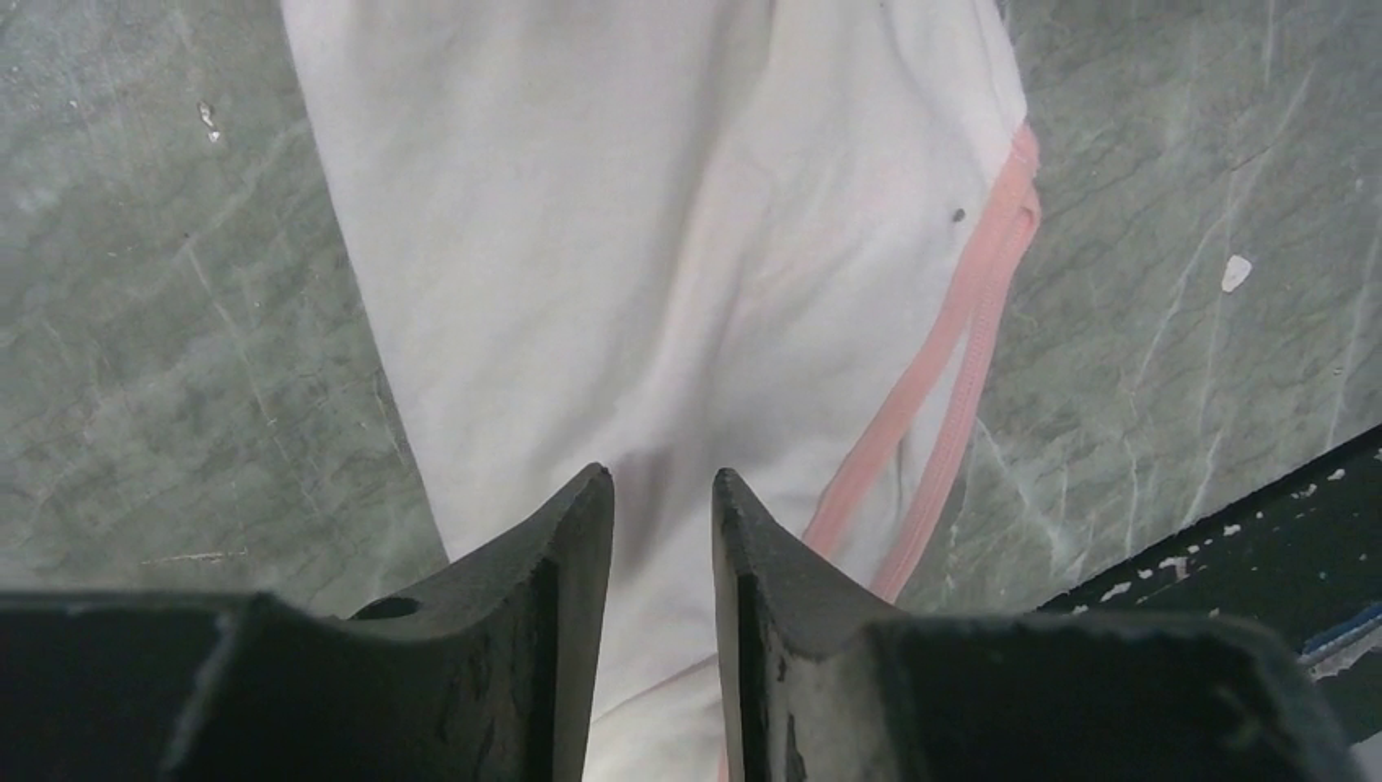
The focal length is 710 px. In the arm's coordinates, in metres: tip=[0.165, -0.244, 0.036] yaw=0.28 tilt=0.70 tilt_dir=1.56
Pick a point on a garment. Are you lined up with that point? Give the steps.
Garment: pixel (668, 194)
Where the gripper would land if lowered vertically: (644, 449)
Gap right in the picture ≈ 0.005 m
Gap up in the picture ≈ 0.059 m
Picture right, in the arm's axes = (cos(yaw), sin(yaw)) = (cos(0.28), sin(0.28)) = (0.961, 0.276)
Picture up, in the arm's axes = (-sin(yaw), cos(yaw)) = (-0.276, 0.961)
Move = gap right × picture right + gap up × picture up = 0.005 × (0.961, 0.276) + 0.059 × (-0.276, 0.961) = (-0.011, 0.058) m
Target = tip + move = (0.165, -0.244) + (-0.011, 0.058) = (0.154, -0.186) m
Length of the move = √((-0.011)² + 0.058²) = 0.059 m
Lined up (within 0.02 m)? 0.059 ≥ 0.02, so no
